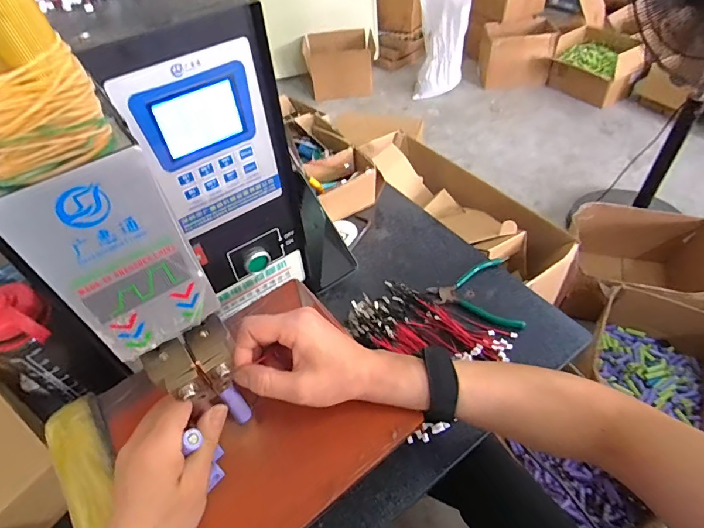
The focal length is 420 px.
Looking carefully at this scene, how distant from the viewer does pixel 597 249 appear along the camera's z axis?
1602 millimetres

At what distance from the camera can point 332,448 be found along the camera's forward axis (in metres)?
0.331

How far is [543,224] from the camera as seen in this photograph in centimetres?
109.9

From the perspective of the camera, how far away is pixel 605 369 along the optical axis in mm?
1271

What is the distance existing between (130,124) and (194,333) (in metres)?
0.153

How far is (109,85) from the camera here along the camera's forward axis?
0.277 m

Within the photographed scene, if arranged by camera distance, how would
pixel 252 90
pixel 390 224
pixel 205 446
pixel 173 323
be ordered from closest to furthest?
pixel 173 323, pixel 205 446, pixel 252 90, pixel 390 224

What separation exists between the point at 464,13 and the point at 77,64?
9.160 ft

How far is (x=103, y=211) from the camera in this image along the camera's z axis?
0.199 metres

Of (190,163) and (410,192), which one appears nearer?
(190,163)

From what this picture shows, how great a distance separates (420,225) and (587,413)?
0.402 meters

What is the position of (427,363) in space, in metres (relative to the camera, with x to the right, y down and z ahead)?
(0.061, 0.080, 0.341)

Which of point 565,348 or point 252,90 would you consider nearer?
point 252,90

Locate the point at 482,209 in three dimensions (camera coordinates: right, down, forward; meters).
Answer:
(0.384, -0.161, 1.235)

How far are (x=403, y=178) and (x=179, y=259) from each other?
1177 millimetres

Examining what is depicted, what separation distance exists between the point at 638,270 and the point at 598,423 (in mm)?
1493

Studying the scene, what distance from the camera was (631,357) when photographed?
1268 mm

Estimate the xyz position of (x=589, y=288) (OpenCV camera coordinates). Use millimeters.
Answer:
(737, 77, 1306)

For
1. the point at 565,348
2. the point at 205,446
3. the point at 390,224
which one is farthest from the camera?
the point at 390,224

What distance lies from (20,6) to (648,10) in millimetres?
1493

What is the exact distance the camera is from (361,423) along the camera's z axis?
1.122 feet

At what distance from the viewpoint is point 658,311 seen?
1.191 meters

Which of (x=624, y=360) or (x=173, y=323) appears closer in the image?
(x=173, y=323)
